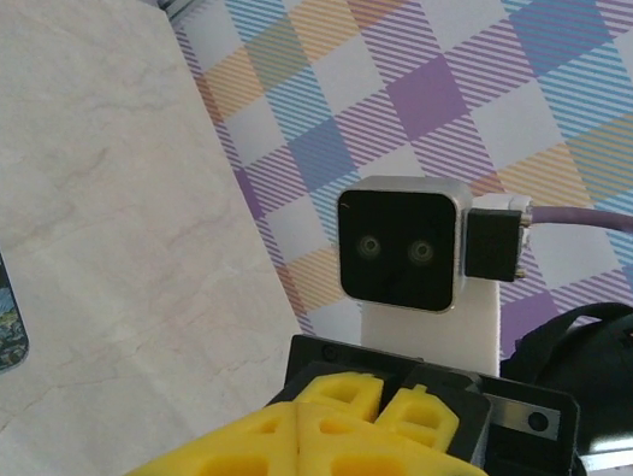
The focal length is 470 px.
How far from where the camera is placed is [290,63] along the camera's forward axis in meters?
0.742

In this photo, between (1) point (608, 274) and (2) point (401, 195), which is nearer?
(2) point (401, 195)

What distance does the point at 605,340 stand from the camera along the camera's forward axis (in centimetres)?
21.0

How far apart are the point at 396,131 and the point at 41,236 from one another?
486 millimetres

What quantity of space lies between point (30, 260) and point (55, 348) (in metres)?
0.077

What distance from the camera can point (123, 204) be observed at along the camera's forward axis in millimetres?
504

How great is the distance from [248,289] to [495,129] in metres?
0.396

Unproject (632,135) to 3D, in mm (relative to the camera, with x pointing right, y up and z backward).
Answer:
(383, 124, -590)

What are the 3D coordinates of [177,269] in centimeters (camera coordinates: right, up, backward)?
(-16.0, -3.6, -53.7)

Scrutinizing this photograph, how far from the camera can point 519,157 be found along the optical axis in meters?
0.639

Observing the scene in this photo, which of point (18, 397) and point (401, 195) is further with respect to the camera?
point (18, 397)

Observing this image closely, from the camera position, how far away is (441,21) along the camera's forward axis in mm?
653

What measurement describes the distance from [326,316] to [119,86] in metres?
0.455

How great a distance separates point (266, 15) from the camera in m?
0.746

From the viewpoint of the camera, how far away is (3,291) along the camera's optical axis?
28.1cm

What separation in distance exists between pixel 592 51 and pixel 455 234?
580 millimetres

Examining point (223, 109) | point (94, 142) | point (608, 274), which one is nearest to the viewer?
point (94, 142)

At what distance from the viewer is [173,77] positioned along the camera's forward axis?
2.254 feet

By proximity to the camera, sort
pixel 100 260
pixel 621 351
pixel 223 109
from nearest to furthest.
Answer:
pixel 621 351, pixel 100 260, pixel 223 109

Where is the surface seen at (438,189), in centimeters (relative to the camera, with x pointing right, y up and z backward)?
(3.8, 1.5, -15.0)

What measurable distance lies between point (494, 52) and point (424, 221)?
0.574 metres

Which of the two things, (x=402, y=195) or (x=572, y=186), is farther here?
(x=572, y=186)

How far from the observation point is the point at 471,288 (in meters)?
0.161
